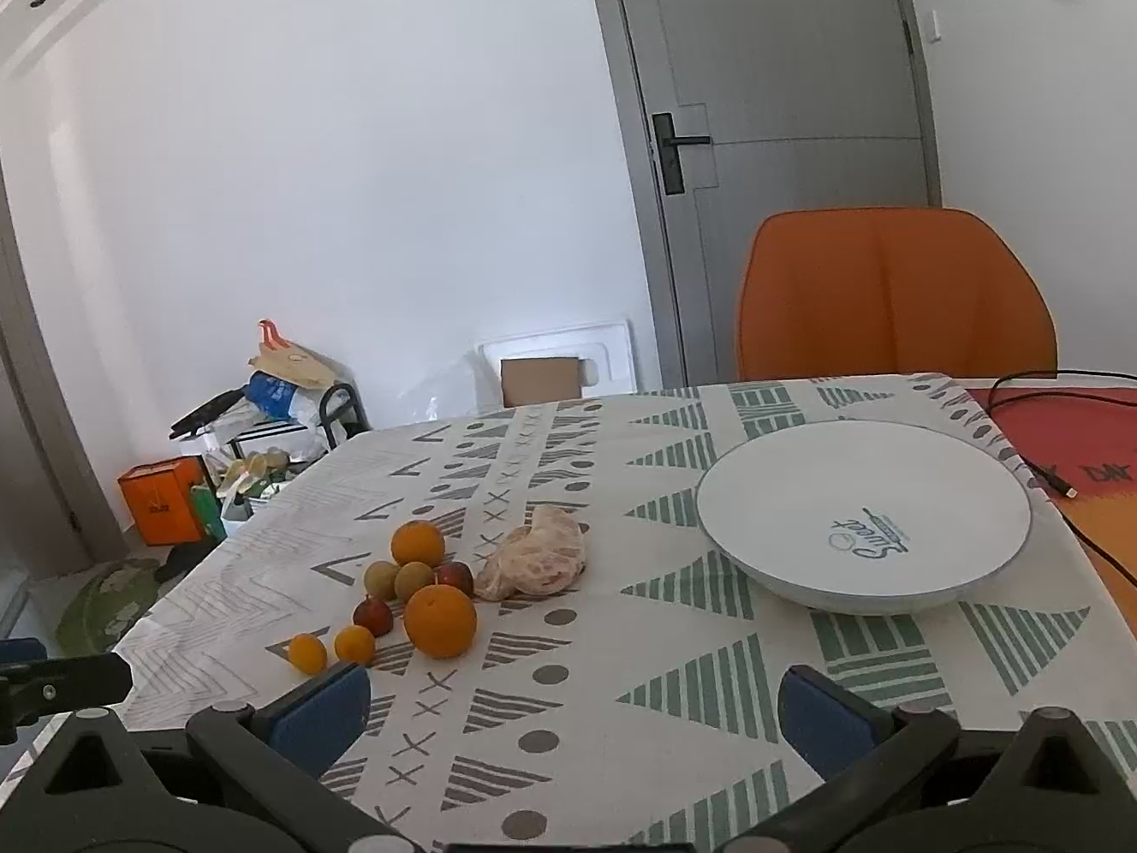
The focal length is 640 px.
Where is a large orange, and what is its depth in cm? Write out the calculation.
Pixel: (440, 616)
Opposite edges: (429, 586), (452, 656)
Size in pixels = sqrt((452 - 429)**2 + (656 - 586)**2) = 74 px
Real size ~ 4.1 cm
Distance = focal length * real size / size in pixels = 640 * 4.1 / 74 = 35.5 cm
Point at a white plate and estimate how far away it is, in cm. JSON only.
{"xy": [840, 515], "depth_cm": 39.2}
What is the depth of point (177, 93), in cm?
155.7
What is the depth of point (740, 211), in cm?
157.9
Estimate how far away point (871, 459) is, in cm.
41.0
